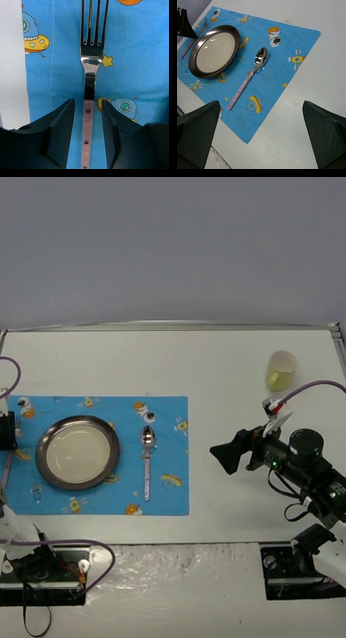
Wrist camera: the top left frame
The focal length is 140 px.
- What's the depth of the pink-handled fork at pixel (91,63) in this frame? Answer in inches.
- 5.4in.
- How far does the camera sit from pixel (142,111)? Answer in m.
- 0.156m.
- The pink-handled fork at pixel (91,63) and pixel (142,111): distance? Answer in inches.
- 3.2in.
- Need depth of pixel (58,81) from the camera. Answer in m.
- 0.152m.
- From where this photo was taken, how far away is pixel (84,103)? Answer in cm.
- 15.2cm.
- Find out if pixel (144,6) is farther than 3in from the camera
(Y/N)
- Y.
